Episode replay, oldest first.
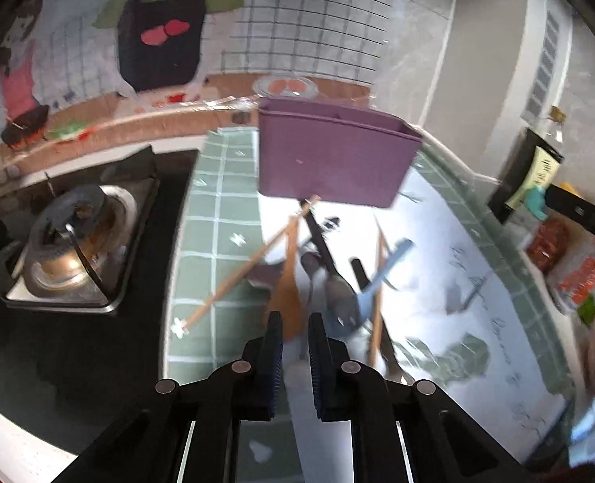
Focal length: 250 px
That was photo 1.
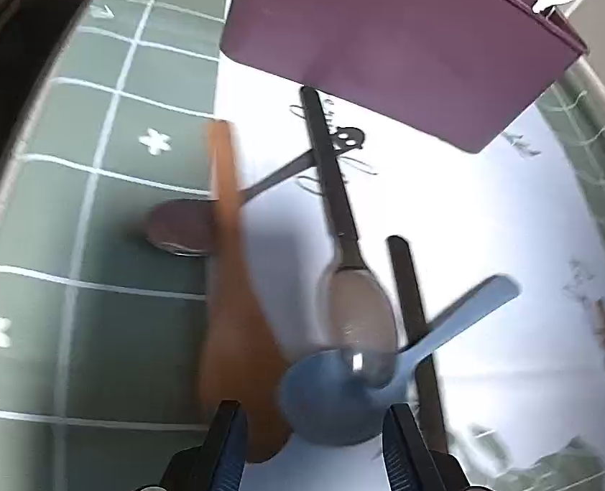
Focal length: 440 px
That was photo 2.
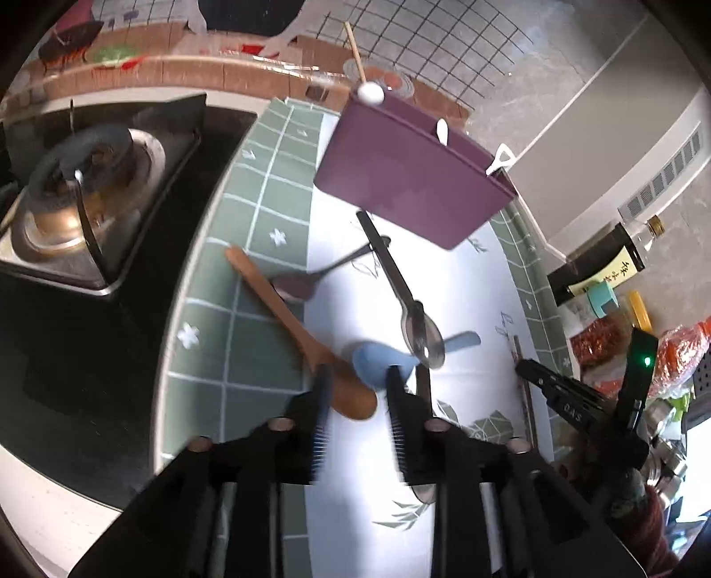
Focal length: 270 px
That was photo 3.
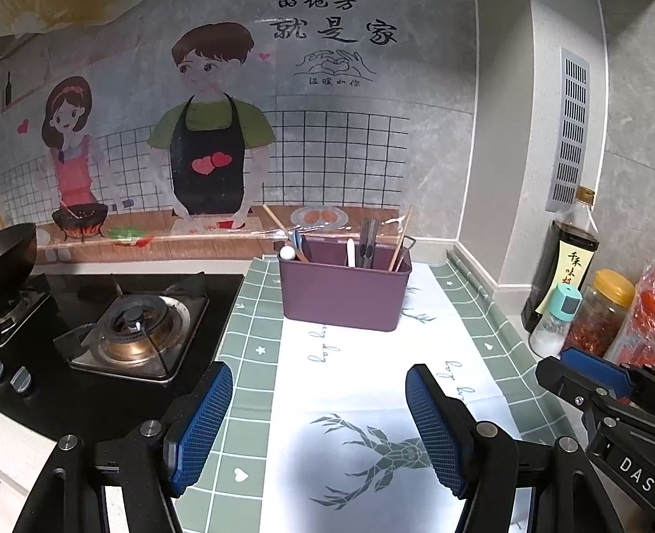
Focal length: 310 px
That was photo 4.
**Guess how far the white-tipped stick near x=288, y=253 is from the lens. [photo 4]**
Approximately 16.8 in.

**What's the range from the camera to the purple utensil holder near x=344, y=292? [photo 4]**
Approximately 17.1 in.

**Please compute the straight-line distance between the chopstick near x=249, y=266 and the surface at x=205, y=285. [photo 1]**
Approximately 1.7 in.

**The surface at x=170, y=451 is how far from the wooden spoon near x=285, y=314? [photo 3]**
Approximately 4.5 in.

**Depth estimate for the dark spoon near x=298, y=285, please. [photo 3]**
Approximately 7.7 in.

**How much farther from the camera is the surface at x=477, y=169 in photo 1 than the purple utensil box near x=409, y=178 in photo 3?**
4.6 in.

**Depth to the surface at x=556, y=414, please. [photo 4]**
Approximately 11.2 in.

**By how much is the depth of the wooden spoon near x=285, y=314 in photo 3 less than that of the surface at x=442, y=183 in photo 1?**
8.9 in.

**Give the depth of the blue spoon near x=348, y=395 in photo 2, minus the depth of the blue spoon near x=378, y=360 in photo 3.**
-0.9 in.

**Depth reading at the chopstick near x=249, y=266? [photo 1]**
Approximately 8.6 in.

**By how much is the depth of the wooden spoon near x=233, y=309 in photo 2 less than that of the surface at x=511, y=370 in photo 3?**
4.3 in.

